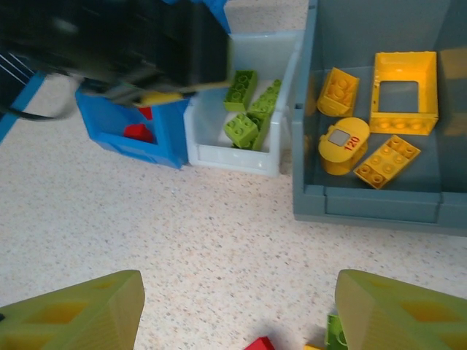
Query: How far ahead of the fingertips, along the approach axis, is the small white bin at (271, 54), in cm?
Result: The small white bin at (271, 54): 35.9 centimeters.
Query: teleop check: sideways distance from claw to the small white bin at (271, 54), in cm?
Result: Should be 4.8 centimeters right.
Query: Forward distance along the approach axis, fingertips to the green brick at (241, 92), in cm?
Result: Close to 35.5 centimeters.
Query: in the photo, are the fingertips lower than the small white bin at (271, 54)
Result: Yes.
